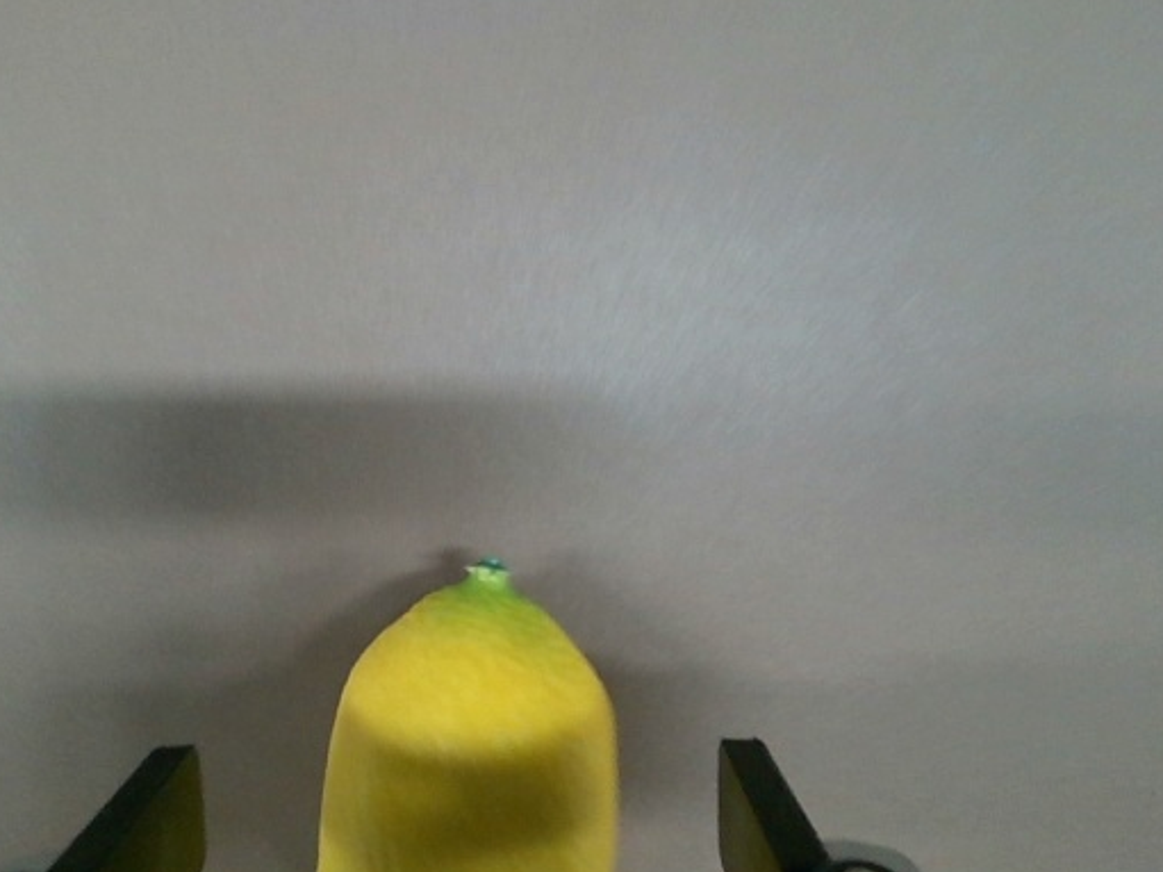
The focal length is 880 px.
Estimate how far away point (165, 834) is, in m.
0.133
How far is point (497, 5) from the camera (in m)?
0.190
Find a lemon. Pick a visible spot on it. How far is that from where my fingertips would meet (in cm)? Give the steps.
Where the fingertips would meet: pixel (461, 754), depth ≈ 16.4 cm
Lemon: pixel (465, 838), depth ≈ 14.5 cm
Ahead = object depth - fingertip depth = 14.5 - 16.4 = -1.9 cm
Right of the fingertips ≈ 0.2 cm
Down from the fingertips ≈ 0.7 cm
Distance = √(ahead² + right² + down²) = √((-1.9)² + 0.2² + 0.7²) = 2.0 cm
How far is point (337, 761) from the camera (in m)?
0.159
